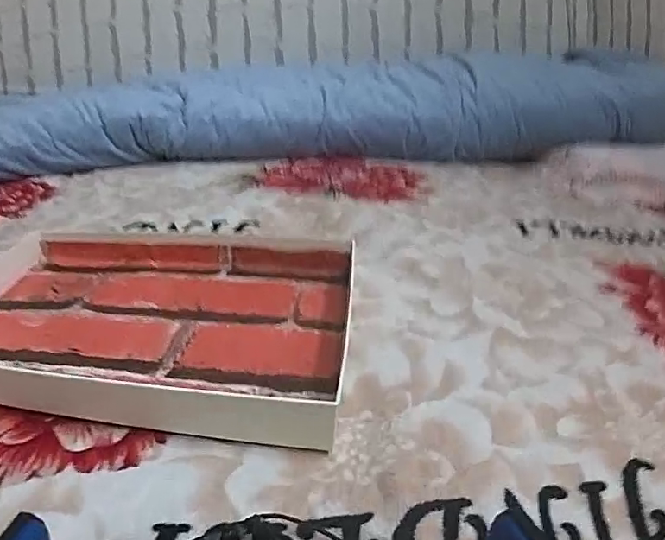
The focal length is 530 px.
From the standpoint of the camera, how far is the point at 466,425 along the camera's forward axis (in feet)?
0.99

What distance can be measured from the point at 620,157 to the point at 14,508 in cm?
99.8

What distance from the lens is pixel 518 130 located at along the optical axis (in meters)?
0.91

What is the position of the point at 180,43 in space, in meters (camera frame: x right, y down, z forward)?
(-0.357, -0.581, 1.219)

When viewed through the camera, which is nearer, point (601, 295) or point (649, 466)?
point (649, 466)

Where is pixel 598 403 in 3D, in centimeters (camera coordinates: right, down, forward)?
(18.4, 8.2, 32.4)

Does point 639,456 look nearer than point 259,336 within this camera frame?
Yes

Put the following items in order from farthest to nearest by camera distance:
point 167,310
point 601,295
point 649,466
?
1. point 601,295
2. point 167,310
3. point 649,466

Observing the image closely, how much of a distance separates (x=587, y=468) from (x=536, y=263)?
30.1cm

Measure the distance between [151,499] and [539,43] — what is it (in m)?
1.47

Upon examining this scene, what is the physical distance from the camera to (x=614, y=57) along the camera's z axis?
0.99 meters

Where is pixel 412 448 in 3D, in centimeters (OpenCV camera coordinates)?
(4.6, 9.8, 28.3)

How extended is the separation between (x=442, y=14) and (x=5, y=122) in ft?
3.47

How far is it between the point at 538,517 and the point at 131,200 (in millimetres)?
646

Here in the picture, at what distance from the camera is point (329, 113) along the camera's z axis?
0.91m

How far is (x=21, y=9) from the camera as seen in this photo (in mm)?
1101

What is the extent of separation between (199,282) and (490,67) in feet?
2.53

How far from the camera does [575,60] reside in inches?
41.35

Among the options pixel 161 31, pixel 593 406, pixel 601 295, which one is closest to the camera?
pixel 593 406

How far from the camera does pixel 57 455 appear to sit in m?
0.26

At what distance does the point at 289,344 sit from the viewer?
38.3 cm

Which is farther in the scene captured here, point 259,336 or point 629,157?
point 629,157

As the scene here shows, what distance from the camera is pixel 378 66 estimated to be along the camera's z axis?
103.3 cm
